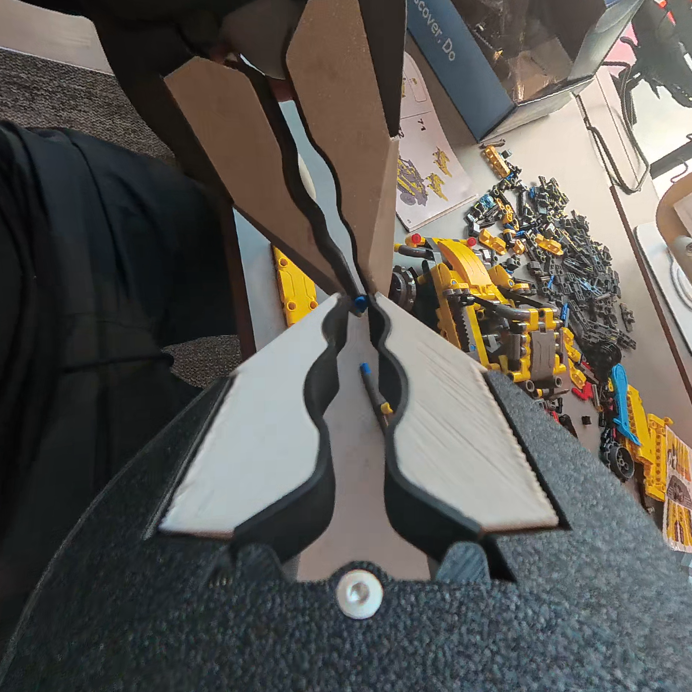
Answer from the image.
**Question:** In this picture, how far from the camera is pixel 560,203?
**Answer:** Approx. 49.2cm.

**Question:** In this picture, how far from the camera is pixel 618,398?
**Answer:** Approx. 42.8cm.

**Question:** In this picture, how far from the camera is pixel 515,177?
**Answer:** Approx. 45.6cm.

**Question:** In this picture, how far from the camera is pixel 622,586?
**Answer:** Approx. 5.5cm.

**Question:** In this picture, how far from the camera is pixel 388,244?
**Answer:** Approx. 14.7cm.

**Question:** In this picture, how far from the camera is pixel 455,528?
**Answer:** Approx. 6.5cm.

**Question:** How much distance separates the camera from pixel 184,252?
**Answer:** Approx. 38.3cm.

